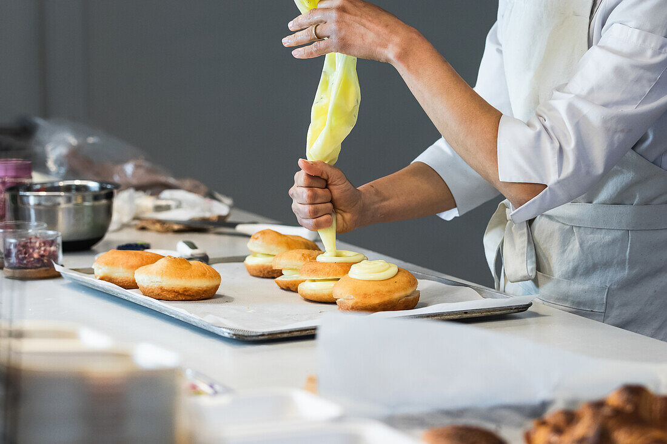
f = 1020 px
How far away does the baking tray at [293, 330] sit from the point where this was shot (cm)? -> Close to 106.7 cm.
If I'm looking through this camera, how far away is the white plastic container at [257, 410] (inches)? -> About 32.8 in from the camera.
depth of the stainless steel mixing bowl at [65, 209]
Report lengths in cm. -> 146.0 cm or so.
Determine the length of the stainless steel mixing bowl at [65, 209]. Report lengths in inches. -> My estimate is 6.0 in.
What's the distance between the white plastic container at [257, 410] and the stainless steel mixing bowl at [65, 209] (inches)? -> It comes to 28.5 in.
